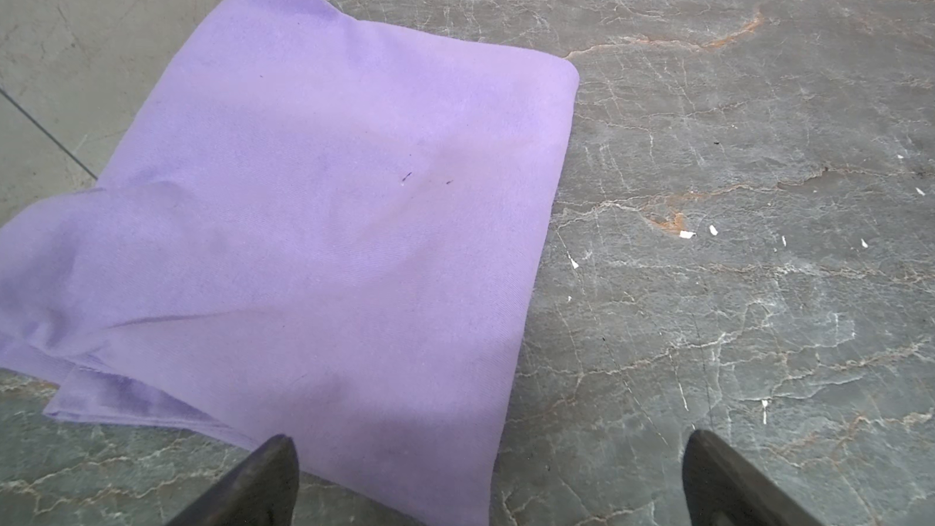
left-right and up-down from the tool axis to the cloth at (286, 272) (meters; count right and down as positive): (-0.08, -0.01)
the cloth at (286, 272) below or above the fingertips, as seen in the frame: above
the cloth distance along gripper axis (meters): 0.07
